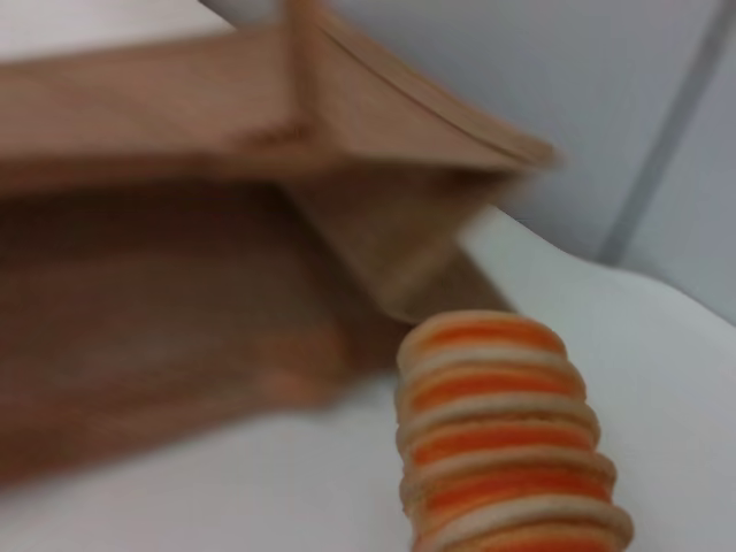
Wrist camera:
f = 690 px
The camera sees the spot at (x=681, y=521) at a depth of 0.28m.
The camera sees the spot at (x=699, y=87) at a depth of 0.31m.
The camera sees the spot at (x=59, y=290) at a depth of 0.31m.
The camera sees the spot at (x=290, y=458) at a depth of 0.28m.
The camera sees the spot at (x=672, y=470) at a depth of 0.29m.
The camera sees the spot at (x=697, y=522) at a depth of 0.28m.
